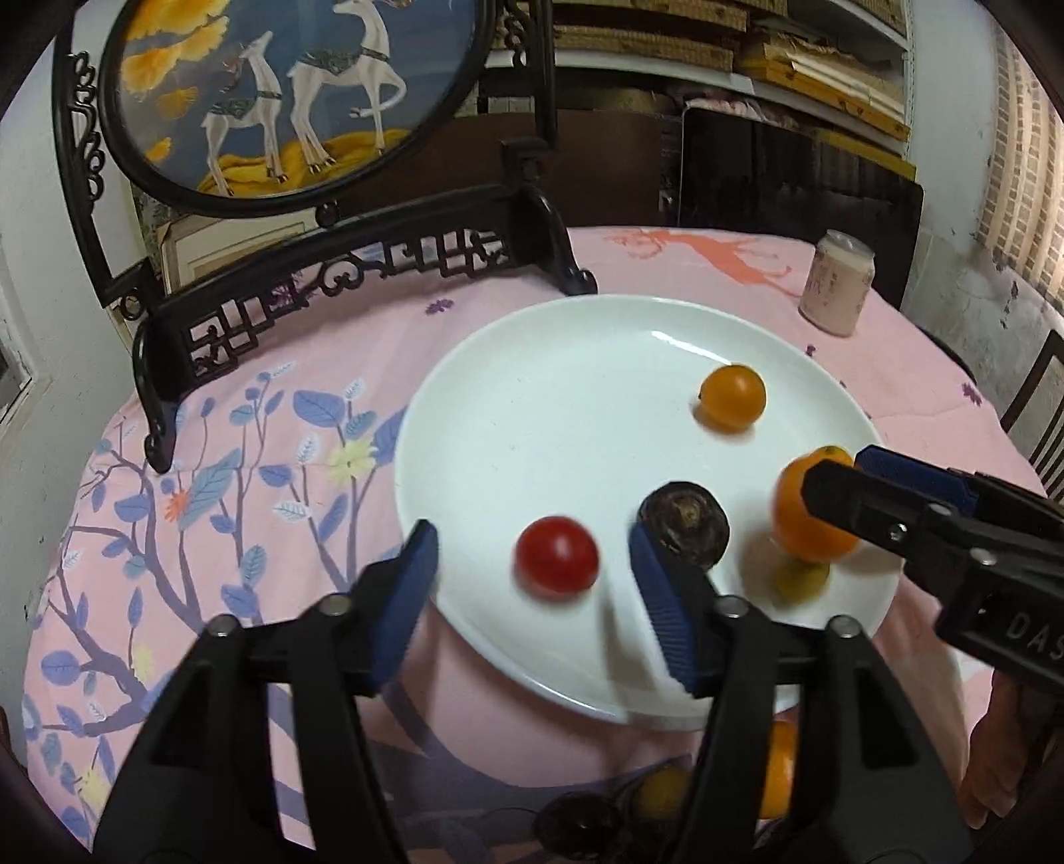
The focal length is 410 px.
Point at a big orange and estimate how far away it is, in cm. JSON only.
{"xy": [814, 541], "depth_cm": 11.9}
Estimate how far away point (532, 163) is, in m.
0.31
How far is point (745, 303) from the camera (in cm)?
34.2
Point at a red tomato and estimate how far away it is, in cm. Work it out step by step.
Position in the image: (556, 556)
Endpoints: (515, 555), (598, 555)
Apparent size = 598 − 515 = 83 px
Real size ≈ 3.1 cm
Distance = focal length × real size ÷ apparent size = 410 × 3.1 ÷ 83 = 15.3 cm
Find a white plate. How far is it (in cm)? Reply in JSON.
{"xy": [563, 406], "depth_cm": 23.2}
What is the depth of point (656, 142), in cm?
82.8
